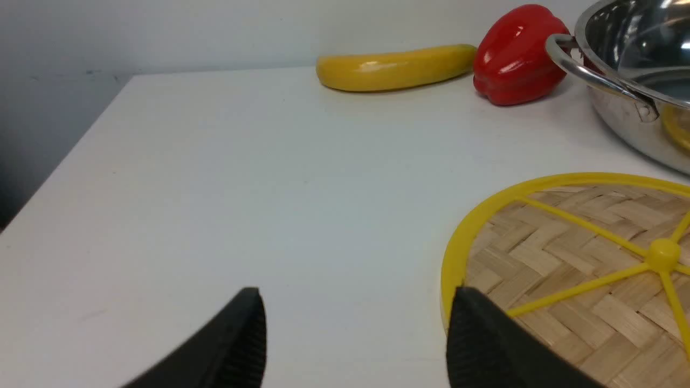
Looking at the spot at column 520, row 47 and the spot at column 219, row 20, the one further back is the spot at column 219, row 20.
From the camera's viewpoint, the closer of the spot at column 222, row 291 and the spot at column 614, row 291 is the spot at column 614, row 291.
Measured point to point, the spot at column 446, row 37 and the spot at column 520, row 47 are 123 mm apart.
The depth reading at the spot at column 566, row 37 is 391 mm.
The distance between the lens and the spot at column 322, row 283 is 303 mm.
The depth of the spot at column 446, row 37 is 526 mm.
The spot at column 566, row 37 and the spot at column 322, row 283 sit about 278 mm from each other.
